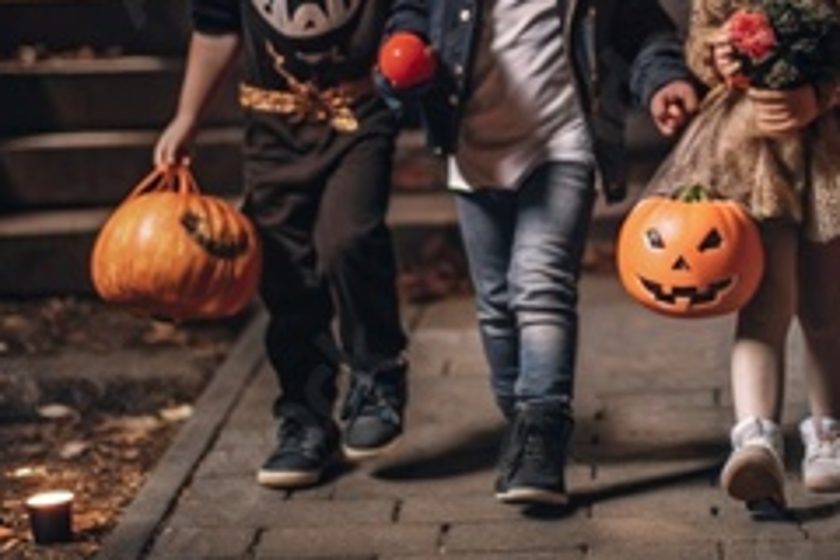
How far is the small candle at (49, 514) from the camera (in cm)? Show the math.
Endpoints: (49, 490), (49, 544)
True size ≈ 11.0 cm
Size in the image = 544 - 490 = 54 px
Focal length ≈ 2580 px
Distance = focal length · true size / size in the image = 2580 · 11.0 / 54 = 525.6 cm
